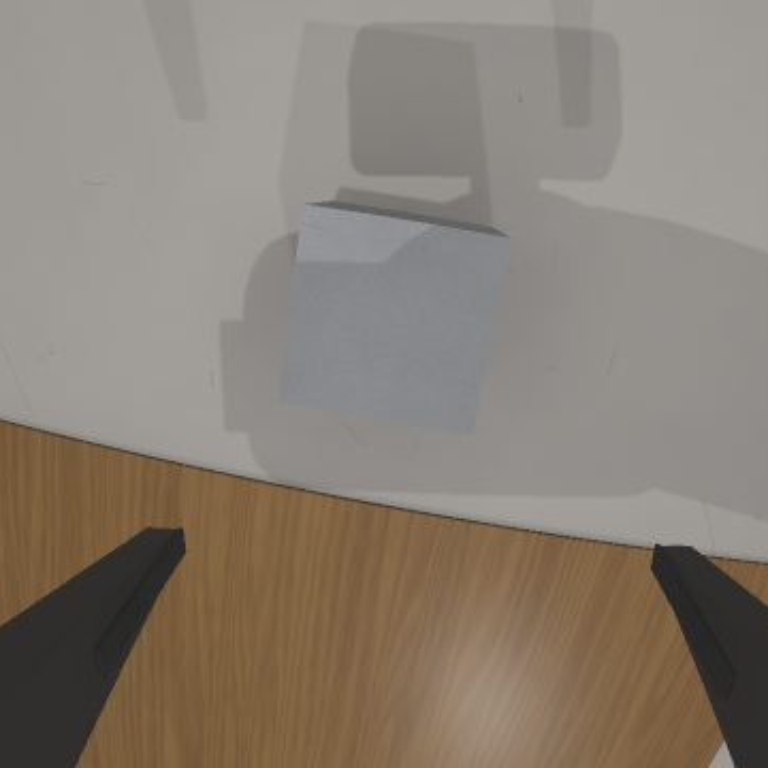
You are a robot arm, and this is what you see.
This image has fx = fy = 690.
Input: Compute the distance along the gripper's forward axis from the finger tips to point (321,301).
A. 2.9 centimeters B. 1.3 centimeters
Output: A
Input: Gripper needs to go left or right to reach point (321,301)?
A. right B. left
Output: B
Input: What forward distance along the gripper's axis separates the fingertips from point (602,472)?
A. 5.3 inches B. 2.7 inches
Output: B
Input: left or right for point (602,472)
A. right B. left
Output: A
